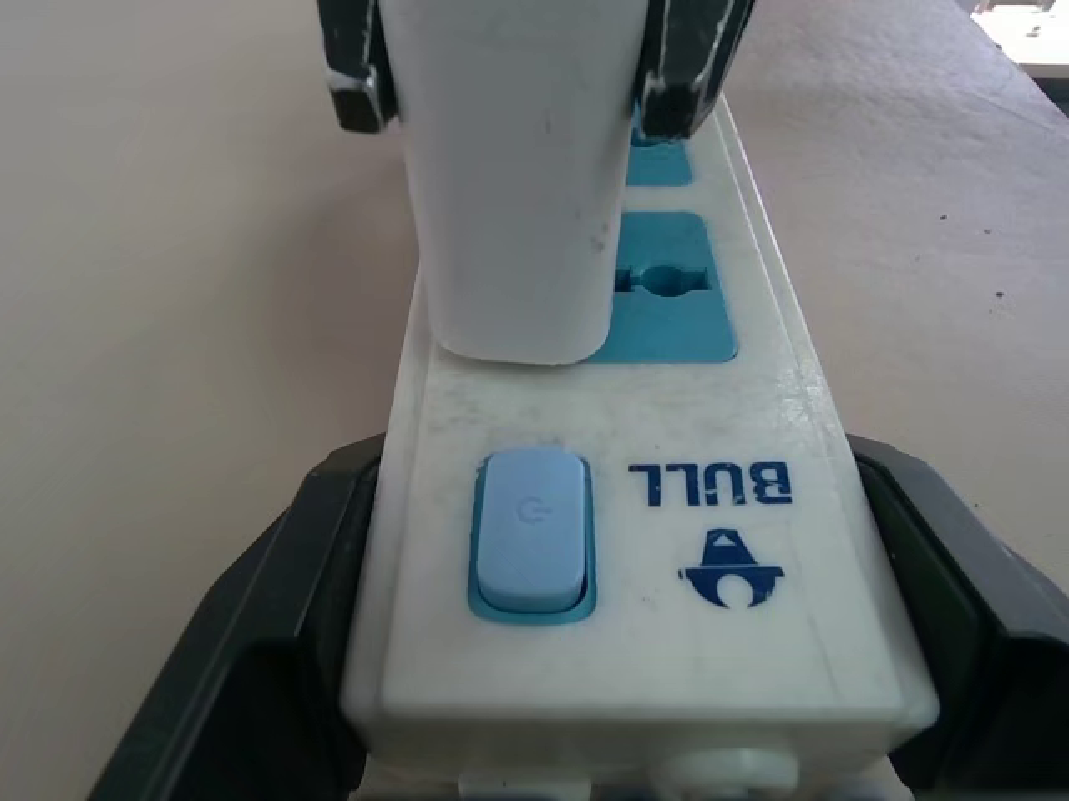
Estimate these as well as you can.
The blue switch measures 1.2 centimetres across.
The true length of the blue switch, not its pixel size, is 1.9 centimetres.
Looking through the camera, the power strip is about 7.1 centimetres away.
